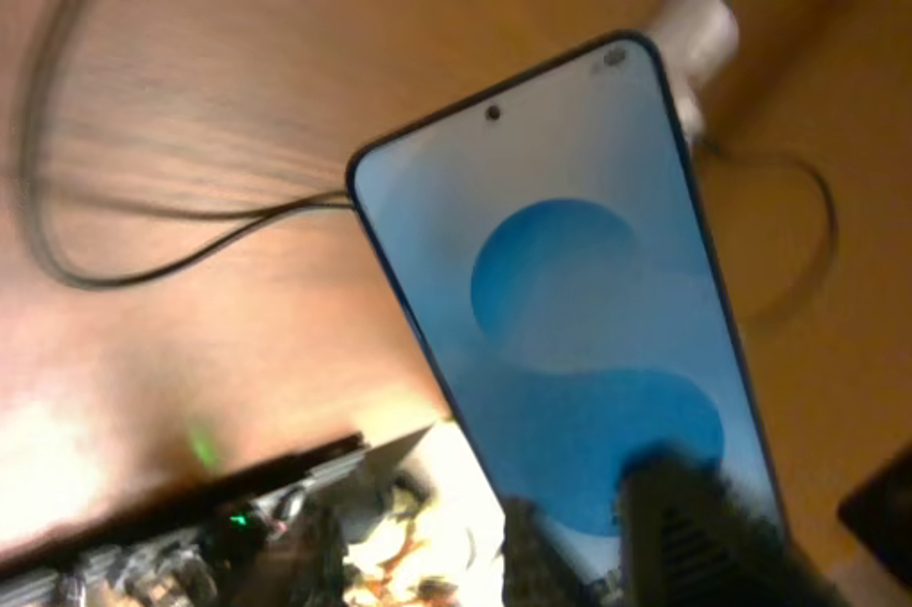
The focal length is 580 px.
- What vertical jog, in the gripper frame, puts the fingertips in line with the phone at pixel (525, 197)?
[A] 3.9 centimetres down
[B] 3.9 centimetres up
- [B]
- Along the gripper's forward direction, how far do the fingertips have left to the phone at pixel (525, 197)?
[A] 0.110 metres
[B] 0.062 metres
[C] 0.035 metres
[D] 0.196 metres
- [B]
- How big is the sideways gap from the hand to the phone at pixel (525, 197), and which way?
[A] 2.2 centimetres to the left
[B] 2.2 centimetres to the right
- [B]
